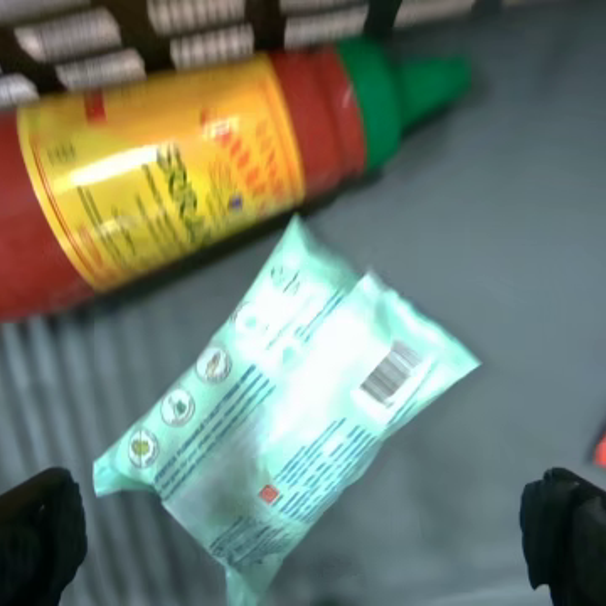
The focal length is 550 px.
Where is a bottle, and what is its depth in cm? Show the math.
Location: (49, 201)
Edge pixels: (145, 83), (188, 253)
Size in pixels = sqrt((188 - 145)^2 + (253 - 83)^2) = 175 px
Real size: about 5.0 cm
Distance = focal length * real size / size in pixels = 550 * 5.0 / 175 = 15.7 cm
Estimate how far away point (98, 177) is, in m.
0.147
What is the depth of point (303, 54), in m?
0.165
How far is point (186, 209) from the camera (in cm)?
15.8
